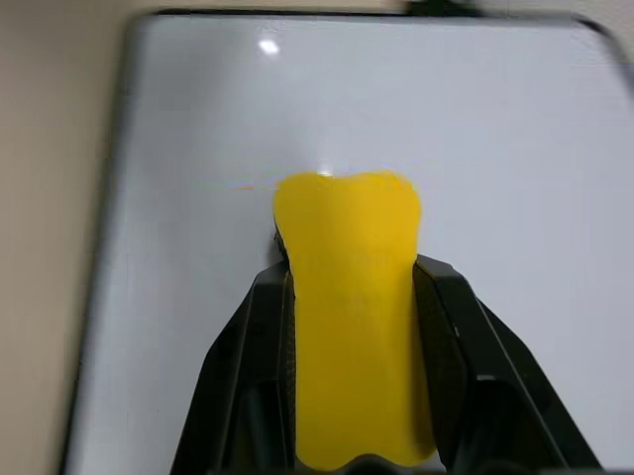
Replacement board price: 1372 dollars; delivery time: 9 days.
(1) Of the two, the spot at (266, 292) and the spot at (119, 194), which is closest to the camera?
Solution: the spot at (266, 292)
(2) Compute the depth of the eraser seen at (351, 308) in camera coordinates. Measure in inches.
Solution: 3.5in
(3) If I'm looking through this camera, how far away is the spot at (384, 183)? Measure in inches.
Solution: 4.0in
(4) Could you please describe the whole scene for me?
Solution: A black gripper has its two fingers on either side of a bright yellow object with rounded, wavy ends. Behind it is a shiny white board with a dark border, showing a bright reflection and a small orange mark. A beige area is visible along the left side.
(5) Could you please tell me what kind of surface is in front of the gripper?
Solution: A smooth, glossy white board
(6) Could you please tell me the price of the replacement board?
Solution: 1372 dollars
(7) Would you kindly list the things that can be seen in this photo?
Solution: A yellow object, two black gripper fingers, and a white board with a dark edge are in view.
